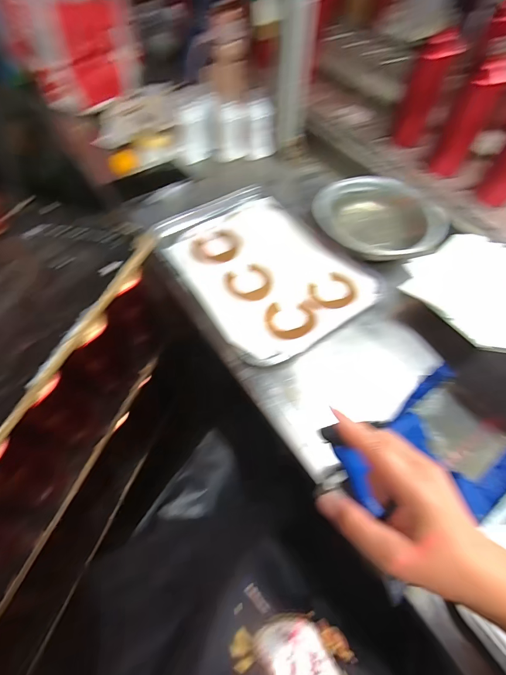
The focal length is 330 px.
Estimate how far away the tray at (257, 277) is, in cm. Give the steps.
Endpoints: (197, 209), (305, 352)
Physical span ≈ 30.1 cm
Span in the image = √((305 − 197)² + (352 − 209)²) = 179 px
Distance from the camera = focal length × physical span / span in the image = 330 × 30.1 / 179 = 55.5 cm
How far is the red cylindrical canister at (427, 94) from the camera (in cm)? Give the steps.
Endpoints: (455, 27), (395, 144)
Physical span ≈ 26.8 cm
Span in the image = √((455 − 395)² + (144 − 27)²) = 131 px
Distance from the camera = focal length × physical span / span in the image = 330 × 26.8 / 131 = 67.5 cm
